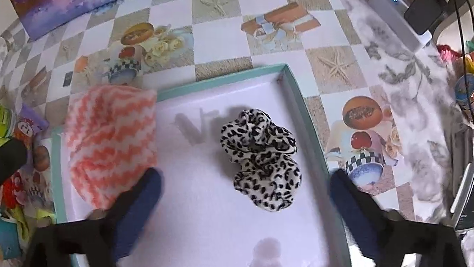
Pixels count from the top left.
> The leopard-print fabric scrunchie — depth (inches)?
7.1
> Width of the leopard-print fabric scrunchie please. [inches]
1.9
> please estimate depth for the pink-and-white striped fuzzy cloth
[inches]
7.2
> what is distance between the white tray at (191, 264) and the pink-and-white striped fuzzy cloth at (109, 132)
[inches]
6.0
